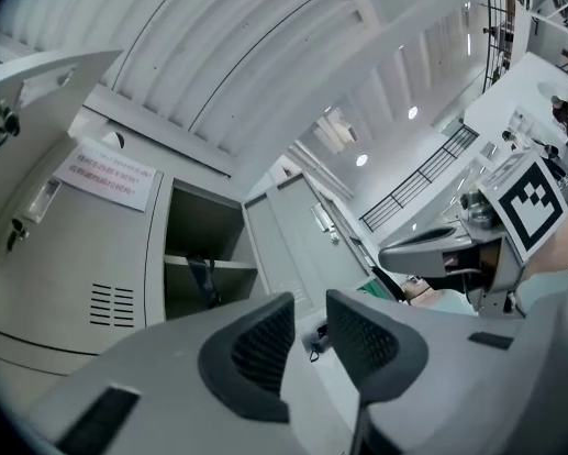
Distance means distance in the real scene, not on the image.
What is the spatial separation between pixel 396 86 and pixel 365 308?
6.288 metres

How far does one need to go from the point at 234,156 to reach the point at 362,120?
4599 millimetres

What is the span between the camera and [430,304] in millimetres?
2846

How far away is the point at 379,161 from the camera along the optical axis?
5.542 meters

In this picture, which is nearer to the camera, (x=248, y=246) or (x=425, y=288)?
(x=248, y=246)

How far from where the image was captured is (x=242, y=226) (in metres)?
0.642

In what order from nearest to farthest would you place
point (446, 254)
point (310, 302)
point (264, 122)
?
point (446, 254) < point (310, 302) < point (264, 122)

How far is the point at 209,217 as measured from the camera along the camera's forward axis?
1.885 ft

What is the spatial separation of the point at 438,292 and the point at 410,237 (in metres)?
4.570

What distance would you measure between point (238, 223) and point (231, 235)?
0.073 m

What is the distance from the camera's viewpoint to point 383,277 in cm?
201.5

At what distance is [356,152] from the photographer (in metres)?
5.076

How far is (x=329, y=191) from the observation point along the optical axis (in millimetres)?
5685

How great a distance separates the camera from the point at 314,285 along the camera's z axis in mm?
391

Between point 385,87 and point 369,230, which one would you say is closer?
point 385,87

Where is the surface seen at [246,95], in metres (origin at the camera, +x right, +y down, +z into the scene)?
(-0.337, -1.050, 1.093)

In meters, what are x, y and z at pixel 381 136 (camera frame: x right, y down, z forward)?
(3.483, -3.251, 4.769)

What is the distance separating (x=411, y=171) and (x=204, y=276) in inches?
279.09

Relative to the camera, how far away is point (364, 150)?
200.72 inches

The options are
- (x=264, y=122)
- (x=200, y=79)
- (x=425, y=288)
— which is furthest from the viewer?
(x=425, y=288)

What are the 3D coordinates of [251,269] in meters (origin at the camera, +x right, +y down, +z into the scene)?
(-0.103, 0.132, 0.518)

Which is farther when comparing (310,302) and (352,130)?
(352,130)

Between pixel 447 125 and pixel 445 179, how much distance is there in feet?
7.839
